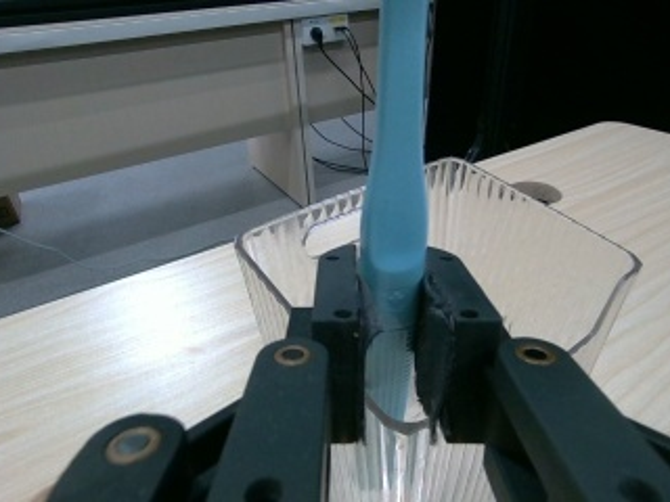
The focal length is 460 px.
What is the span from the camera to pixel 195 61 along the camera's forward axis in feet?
4.79

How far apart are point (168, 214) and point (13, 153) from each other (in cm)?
68.0

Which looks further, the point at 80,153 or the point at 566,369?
the point at 80,153

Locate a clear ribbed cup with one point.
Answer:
(534,252)

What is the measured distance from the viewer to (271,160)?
2036 mm

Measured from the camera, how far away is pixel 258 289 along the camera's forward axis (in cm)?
15.0

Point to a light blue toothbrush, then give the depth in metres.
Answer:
[394, 157], 0.081 metres

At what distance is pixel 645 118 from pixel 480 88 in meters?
0.50

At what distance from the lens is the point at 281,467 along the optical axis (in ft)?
0.16

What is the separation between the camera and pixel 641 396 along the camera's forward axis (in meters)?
0.22

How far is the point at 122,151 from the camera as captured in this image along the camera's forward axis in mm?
1530

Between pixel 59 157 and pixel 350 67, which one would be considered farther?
pixel 350 67

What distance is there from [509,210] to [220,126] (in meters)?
1.55

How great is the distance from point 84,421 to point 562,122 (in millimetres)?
1307

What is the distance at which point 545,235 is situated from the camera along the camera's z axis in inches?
6.87

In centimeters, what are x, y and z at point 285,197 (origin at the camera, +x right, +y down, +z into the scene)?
(-21.9, -24.0, 205.5)

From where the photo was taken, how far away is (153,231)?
1.91 metres

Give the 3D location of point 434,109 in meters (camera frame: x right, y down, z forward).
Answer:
(0.322, -0.457, 1.460)

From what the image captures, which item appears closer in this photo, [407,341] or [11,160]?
[407,341]
